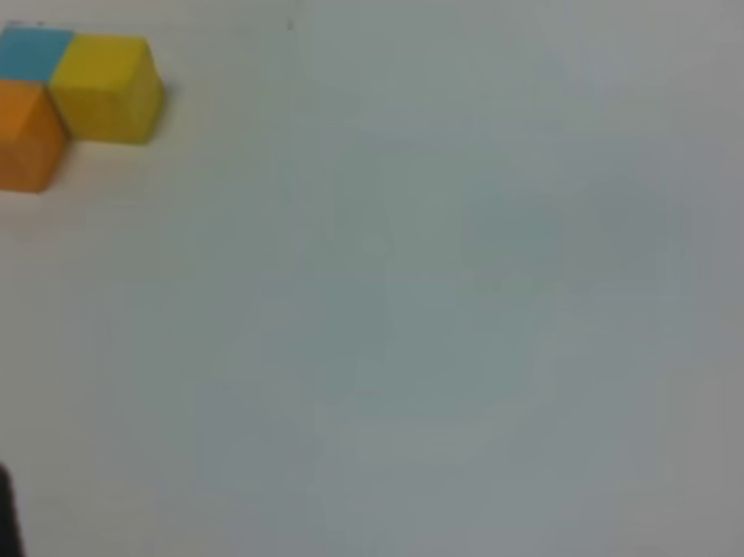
Compute the lateral displacement of the yellow block near <107, 88> from the center of the fingertips. Answer in a sentence. To line the gripper up with the yellow block near <107, 88>, it needs to move 113 millimetres to the left.
What advance is still needed to bring the fingertips level with the yellow block near <107, 88>? Answer in a sentence. The approach-axis offset between the TCP and the yellow block near <107, 88> is 362 millimetres.
